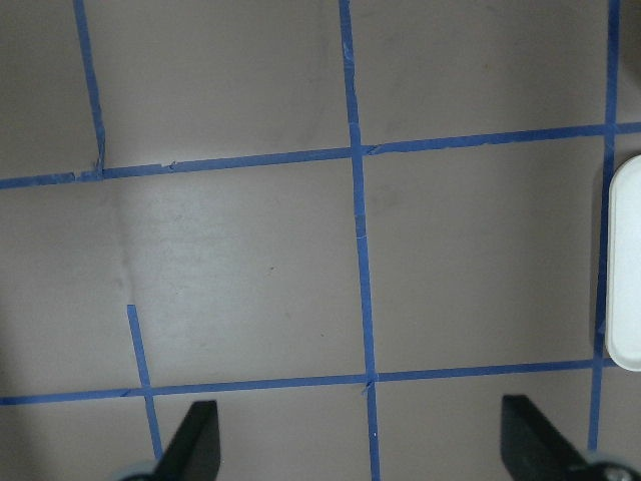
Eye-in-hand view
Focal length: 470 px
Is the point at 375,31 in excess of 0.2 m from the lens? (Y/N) Y
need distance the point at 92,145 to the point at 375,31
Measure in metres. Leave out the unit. 0.291
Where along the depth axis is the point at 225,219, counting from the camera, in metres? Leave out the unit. 0.467
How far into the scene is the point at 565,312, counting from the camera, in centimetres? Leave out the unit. 47.7
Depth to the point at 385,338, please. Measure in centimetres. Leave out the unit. 49.0
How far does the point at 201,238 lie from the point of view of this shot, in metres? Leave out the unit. 0.472
